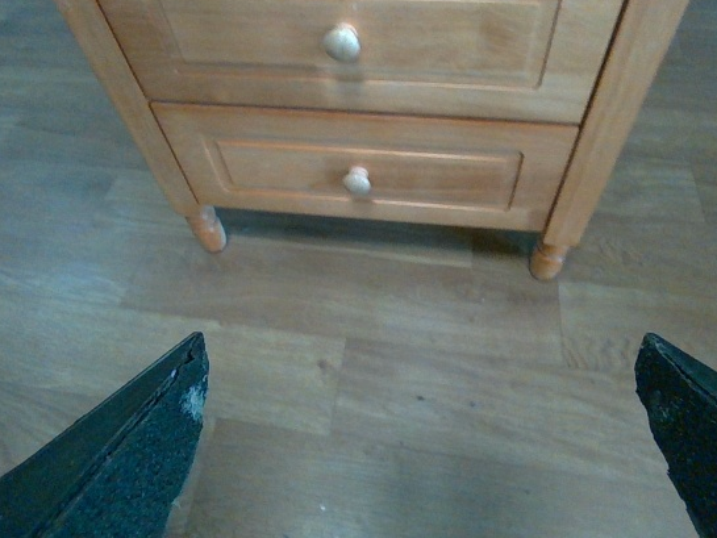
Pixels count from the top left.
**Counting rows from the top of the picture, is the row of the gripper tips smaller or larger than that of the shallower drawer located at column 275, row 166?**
The row number is larger for the gripper tips.

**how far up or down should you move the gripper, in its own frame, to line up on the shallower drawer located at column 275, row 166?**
For the arm to point straight at the shallower drawer located at column 275, row 166, its up/down shift in the tool frame is 13 cm down.

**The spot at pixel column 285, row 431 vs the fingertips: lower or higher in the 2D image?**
The spot at pixel column 285, row 431 is lower in the 2D image.

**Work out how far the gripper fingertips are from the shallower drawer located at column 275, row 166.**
The shallower drawer located at column 275, row 166 sits 43 cm from the gripper's fingertips.

